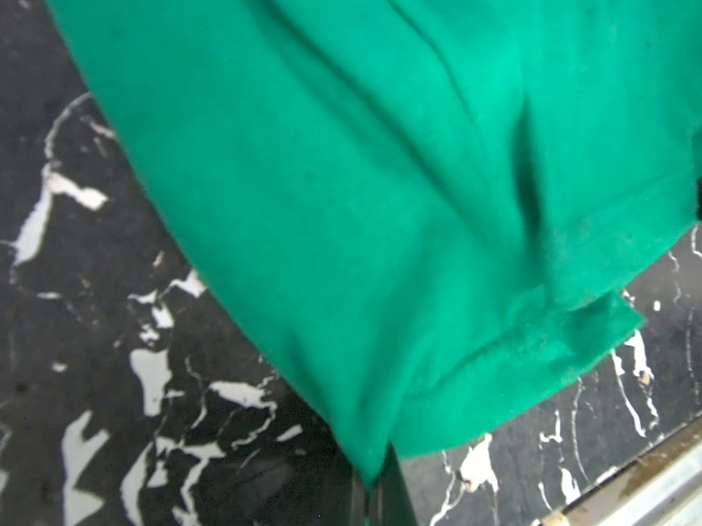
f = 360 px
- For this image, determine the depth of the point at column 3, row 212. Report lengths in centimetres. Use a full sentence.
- The depth of the point at column 3, row 212 is 7.3 centimetres.
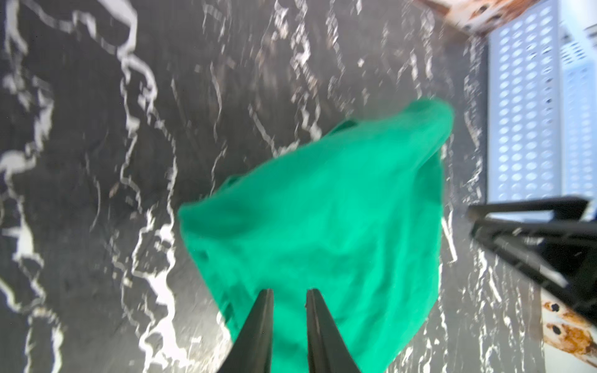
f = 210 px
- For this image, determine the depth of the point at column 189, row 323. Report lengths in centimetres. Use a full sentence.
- The depth of the point at column 189, row 323 is 14.1 centimetres.
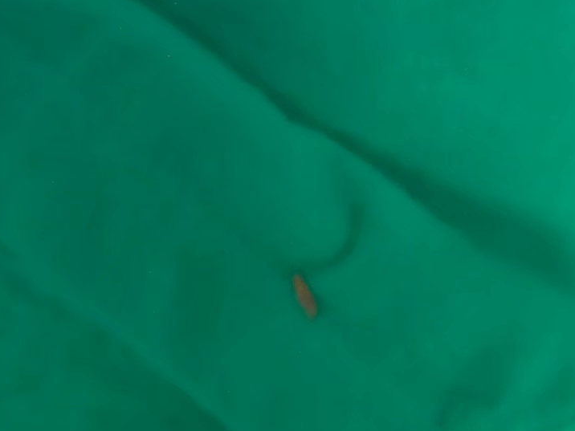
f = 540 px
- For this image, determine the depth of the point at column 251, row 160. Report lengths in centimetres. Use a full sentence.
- The depth of the point at column 251, row 160 is 9.1 centimetres.
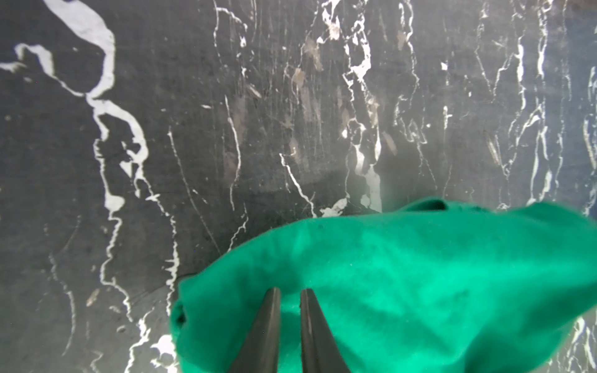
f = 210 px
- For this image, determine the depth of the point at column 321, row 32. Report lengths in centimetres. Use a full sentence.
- The depth of the point at column 321, row 32 is 11.3 centimetres.
